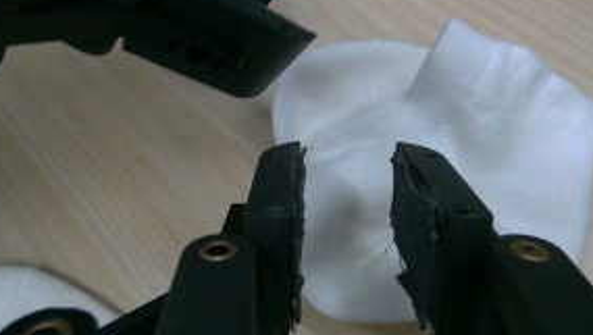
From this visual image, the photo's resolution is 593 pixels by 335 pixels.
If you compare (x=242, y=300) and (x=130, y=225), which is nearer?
(x=242, y=300)

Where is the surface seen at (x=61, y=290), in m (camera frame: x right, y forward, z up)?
(-0.070, 0.138, -0.037)

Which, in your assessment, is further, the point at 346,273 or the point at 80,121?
the point at 80,121

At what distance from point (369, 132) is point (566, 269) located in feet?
0.253

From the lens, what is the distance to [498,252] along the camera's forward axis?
6.5 cm

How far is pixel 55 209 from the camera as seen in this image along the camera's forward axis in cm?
15.0

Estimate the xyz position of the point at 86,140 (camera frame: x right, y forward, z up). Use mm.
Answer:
(-73, 159, 10)

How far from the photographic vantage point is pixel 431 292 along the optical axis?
0.072 metres

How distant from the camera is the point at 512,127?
0.418 feet

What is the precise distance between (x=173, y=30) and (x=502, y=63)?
8.9cm

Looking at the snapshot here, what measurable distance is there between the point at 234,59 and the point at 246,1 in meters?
0.014

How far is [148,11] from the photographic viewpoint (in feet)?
0.303

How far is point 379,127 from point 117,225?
3.45 inches

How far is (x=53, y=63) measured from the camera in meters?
0.174

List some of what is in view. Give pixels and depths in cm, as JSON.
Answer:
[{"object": "white sock", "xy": [452, 121], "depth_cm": 12.9}]

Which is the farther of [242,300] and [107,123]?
[107,123]

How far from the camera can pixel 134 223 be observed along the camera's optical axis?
0.479ft

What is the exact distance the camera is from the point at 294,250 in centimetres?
7.6
